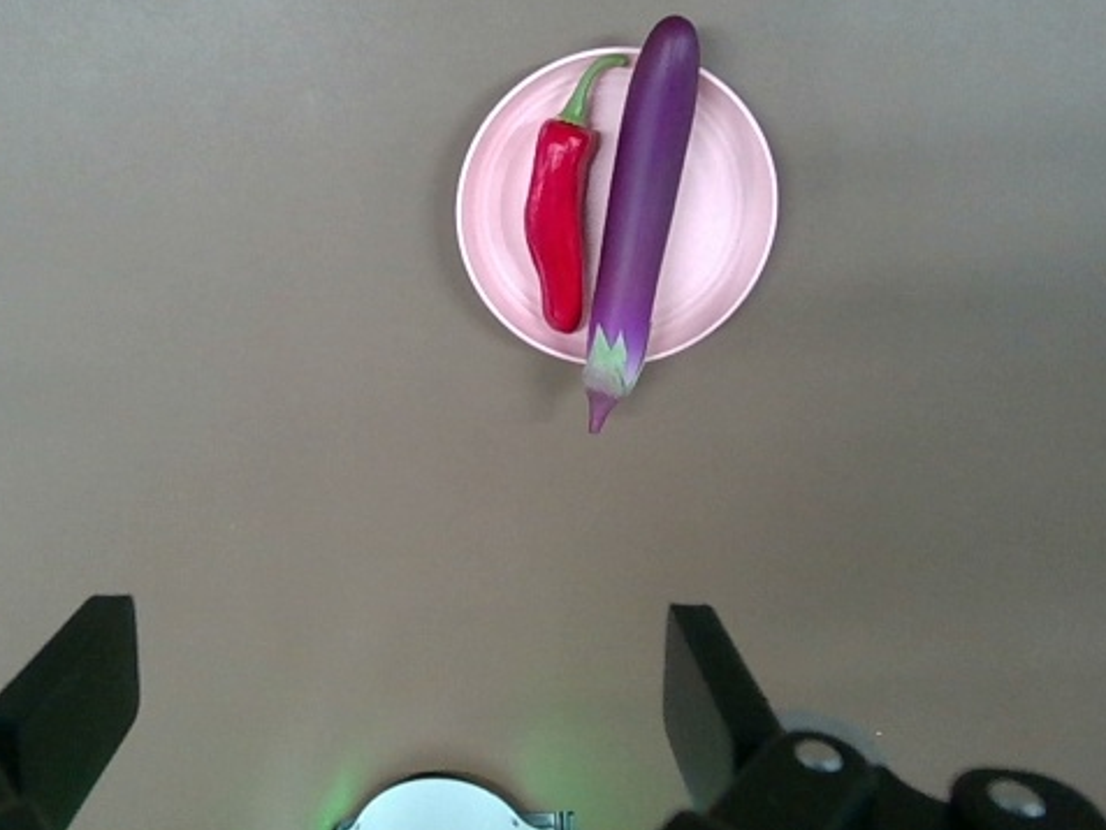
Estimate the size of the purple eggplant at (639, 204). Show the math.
True span ~ 25.9 cm
Endpoints: (594, 432), (677, 16)
Span in pixels = sqrt((677 - 594)**2 + (432 - 16)**2) = 424 px
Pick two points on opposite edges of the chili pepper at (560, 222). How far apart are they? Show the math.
True span ~ 15.5 cm
Endpoints: (544, 315), (588, 68)
Span in pixels = sqrt((588 - 544)**2 + (315 - 68)**2) = 251 px
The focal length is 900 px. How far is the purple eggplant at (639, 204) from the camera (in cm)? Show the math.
Depth = focal length * true span / span in pixels = 900 * 25.9 / 424 = 55.0 cm
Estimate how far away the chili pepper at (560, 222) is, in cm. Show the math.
Depth = focal length * true span / span in pixels = 900 * 15.5 / 251 = 55.6 cm
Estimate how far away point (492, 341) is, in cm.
61.0
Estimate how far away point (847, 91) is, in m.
0.56
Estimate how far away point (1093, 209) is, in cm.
56.4
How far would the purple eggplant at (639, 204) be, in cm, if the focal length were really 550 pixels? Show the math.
Depth = focal length * true span / span in pixels = 550 * 25.9 / 424 = 33.6 cm
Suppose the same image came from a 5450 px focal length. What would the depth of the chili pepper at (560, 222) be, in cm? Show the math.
Depth = focal length * true span / span in pixels = 5450 * 15.5 / 251 = 336.6 cm
